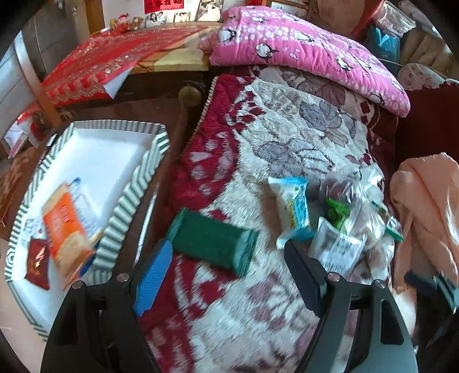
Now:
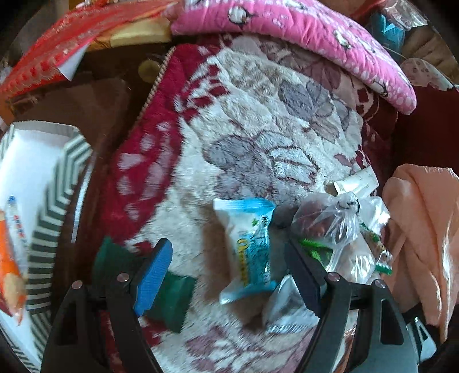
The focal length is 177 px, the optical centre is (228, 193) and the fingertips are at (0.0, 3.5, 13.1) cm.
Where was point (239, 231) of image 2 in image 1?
[287, 194]
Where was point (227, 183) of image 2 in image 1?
[274, 168]
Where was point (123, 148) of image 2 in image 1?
[190, 148]
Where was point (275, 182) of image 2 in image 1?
[305, 169]
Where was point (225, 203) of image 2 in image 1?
[275, 180]
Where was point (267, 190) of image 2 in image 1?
[300, 173]
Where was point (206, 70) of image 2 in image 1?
[245, 95]
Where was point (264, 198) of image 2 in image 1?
[299, 177]
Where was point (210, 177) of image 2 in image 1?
[263, 165]
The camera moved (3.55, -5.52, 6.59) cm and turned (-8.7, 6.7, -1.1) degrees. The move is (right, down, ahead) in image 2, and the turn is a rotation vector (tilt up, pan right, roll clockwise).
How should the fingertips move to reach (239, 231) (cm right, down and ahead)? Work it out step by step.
Same point in image 1: (287, 194)
Lens distortion: small
Corrected for the turn = (287, 194) rotated by (8.7, -6.7, 1.1) degrees = (265, 168)
Shift in y = 168 - 231 = -63 px
Pixels from centre = 168 - 193 = -25 px
Depth = (focal length × move down - pixels from centre × move ahead) / shift = (177 × (-5.52) - (-25) × 6.59) / (-63) = (-977.04 - (-164.75)) / (-63) = -812.29 / (-63) = 12.9 cm
Right of the camera = (x - centre x) × depth / focal length = (239 - 228) × 12.9 / 177 = 0.8 cm
Down from the camera = (y - centre y) × depth / focal length = (231 - 193) × 12.9 / 177 = 2.8 cm
Offset = (right, down, depth) - fingertips = (0.8, 2.8, 12.9) - (0.0, 3.5, 13.1) = (0.8, -0.7, -0.2) cm
Between the fingers? yes
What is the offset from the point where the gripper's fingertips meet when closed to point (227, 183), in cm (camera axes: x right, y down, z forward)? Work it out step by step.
Same point in image 1: (274, 168)
Lens distortion: small
Corrected for the turn = (274, 168) rotated by (8.7, -6.7, 1.1) degrees = (254, 141)
Shift in y = 141 - 183 = -42 px
Pixels from centre = 141 - 193 = -52 px
Depth = (focal length × move down - pixels from centre × move ahead) / shift = (177 × (-5.52) - (-52) × 6.59) / (-42) = (-977.04 - (-342.68)) / (-42) = -634.36 / (-42) = 15.1 cm
Right of the camera = (x - centre x) × depth / focal length = (227 - 228) × 15.1 / 177 = -0.1 cm
Down from the camera = (y - centre y) × depth / focal length = (183 - 193) × 15.1 / 177 = -0.9 cm
Offset = (right, down, depth) - fingertips = (-0.1, -0.9, 15.1) - (0.0, 3.5, 13.1) = (-0.1, -4.4, 2.0) cm
Between the fingers? no
